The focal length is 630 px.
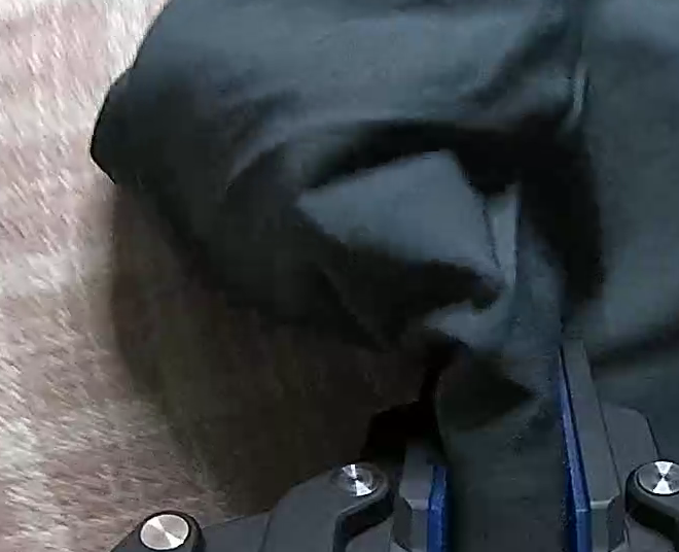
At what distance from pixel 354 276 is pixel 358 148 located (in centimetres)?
2.3

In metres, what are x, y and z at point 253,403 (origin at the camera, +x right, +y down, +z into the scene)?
(-0.023, 0.032, 0.160)

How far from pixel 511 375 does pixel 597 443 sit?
0.020 m

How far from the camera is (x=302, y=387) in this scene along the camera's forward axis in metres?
0.164

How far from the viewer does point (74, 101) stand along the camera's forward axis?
16.2 cm

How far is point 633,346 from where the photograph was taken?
0.454ft

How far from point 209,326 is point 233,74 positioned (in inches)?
2.67

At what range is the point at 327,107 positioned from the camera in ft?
0.372

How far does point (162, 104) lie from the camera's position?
12.7 cm

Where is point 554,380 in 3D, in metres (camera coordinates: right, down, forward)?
(0.038, 0.020, 0.110)

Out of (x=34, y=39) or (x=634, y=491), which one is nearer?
(x=634, y=491)

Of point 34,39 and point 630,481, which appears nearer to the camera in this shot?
point 630,481

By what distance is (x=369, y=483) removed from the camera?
3.43 inches

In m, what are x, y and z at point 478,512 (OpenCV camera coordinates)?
(0.022, 0.041, 0.102)

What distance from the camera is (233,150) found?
119mm

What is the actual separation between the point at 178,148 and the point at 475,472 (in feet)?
0.278

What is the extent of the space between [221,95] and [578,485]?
0.093 meters

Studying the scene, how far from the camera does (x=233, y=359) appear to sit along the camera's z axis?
0.530 ft

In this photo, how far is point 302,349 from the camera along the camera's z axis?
0.167 metres

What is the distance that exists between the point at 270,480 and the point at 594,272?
0.096 m

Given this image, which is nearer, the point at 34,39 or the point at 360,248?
the point at 360,248
